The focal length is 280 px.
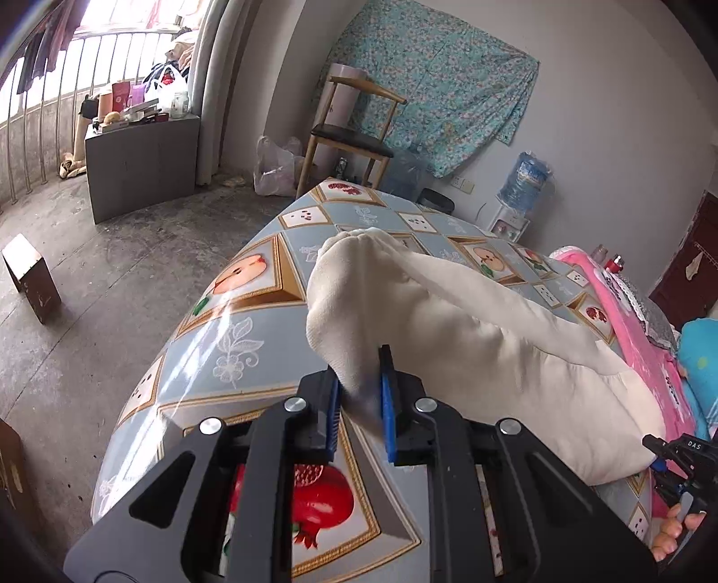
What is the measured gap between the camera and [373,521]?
0.121m

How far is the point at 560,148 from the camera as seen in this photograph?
142.0 cm

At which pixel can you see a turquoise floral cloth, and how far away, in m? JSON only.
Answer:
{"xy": [431, 85], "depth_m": 1.435}

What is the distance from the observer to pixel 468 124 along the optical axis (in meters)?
1.540

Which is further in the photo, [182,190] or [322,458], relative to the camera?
[182,190]

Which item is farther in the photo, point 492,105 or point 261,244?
point 492,105

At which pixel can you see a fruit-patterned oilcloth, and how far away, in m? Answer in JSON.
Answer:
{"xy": [251, 323], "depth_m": 0.206}

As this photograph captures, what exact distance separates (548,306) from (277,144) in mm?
1601

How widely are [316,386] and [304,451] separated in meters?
0.027

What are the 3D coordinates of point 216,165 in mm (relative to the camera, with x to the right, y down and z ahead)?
(-844, -702, 1334)

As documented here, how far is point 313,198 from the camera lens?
0.437 m

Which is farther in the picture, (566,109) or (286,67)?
(566,109)

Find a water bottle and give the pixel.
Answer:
(525,180)

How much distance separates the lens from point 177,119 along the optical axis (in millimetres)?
827

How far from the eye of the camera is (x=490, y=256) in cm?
47.8

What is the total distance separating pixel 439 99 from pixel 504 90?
0.475 m

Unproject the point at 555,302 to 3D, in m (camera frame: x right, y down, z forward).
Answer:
(0.385, 0.032, 0.448)

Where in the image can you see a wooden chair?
[355,135]

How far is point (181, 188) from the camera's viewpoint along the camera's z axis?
107.3 cm

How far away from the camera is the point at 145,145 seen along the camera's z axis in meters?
0.770

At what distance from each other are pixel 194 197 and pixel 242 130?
510mm
